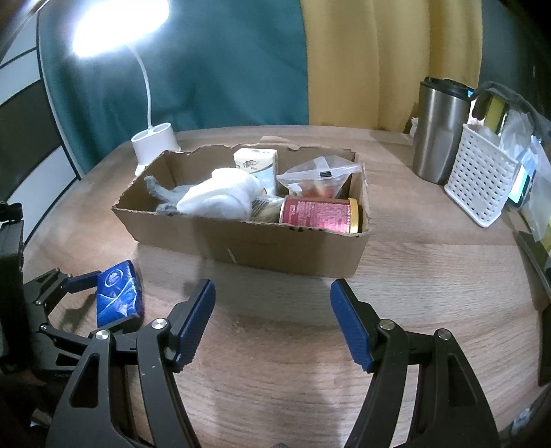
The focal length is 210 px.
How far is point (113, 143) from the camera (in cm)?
53.7
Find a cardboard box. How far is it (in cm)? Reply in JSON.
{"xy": [282, 247], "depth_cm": 16.3}
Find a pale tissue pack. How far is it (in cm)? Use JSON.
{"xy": [259, 162], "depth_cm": 22.0}
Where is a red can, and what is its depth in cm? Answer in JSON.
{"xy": [337, 215], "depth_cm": 16.0}
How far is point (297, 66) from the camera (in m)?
0.36
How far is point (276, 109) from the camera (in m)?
0.45
